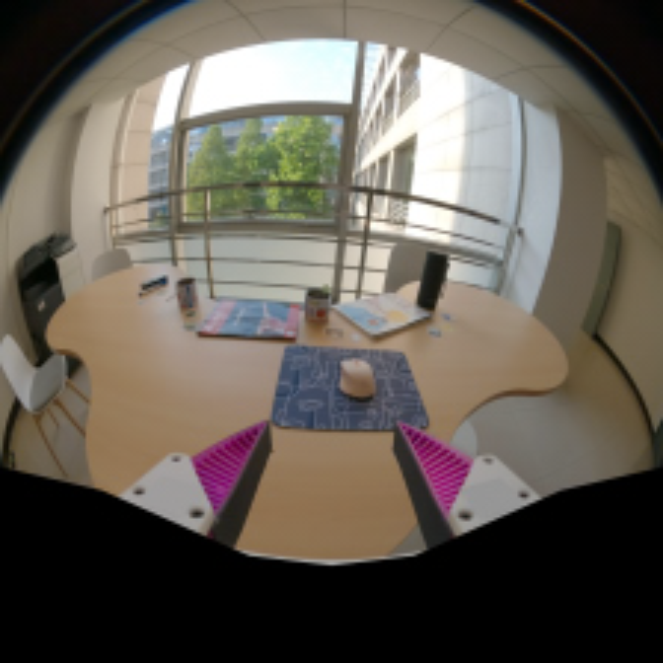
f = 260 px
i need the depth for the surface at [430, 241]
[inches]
Around 79.3in.
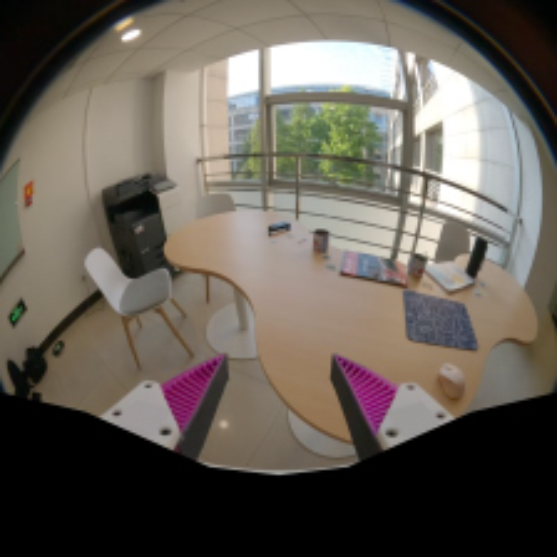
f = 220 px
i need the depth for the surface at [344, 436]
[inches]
Around 12.9in.
